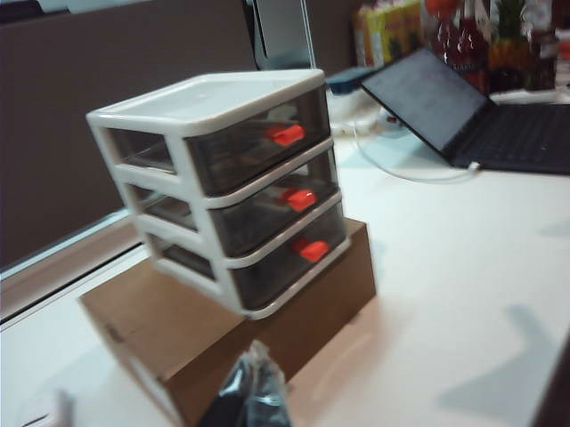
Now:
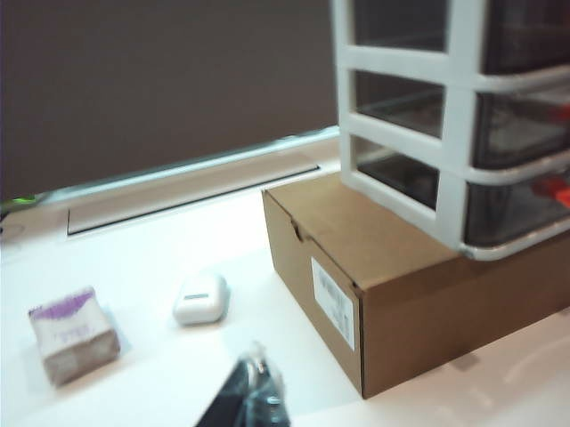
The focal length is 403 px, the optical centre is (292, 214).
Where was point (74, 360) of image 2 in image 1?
out of view
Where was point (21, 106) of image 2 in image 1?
out of view
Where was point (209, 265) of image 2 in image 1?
[49, 376]
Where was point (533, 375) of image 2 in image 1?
[330, 387]
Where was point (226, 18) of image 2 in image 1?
[16, 114]
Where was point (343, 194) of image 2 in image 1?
[154, 282]
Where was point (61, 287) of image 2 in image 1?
out of view
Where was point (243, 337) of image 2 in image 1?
out of view
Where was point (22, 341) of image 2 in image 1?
out of view
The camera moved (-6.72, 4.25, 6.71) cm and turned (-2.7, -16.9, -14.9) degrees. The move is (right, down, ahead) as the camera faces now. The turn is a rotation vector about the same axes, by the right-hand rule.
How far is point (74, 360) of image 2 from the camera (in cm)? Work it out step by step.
Same point in image 1: out of view, so can't triangulate
Estimated depth ≈ 31.5 cm
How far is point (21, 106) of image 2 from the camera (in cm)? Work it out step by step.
Same point in image 1: out of view, so can't triangulate
Estimated depth ≈ 56.2 cm
